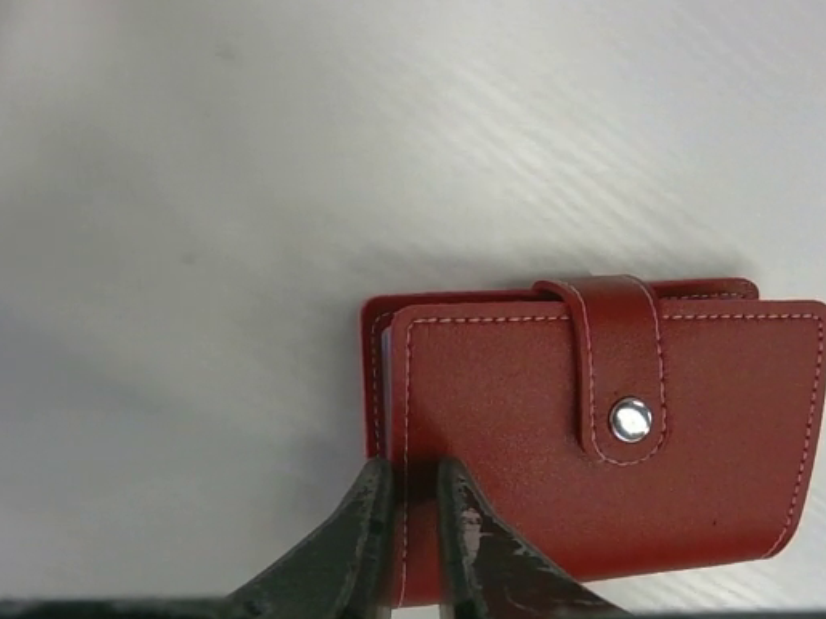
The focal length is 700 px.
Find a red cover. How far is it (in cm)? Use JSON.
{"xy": [515, 360], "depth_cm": 14.6}
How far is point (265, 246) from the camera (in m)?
0.15
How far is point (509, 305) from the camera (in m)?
0.14
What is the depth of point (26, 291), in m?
0.14
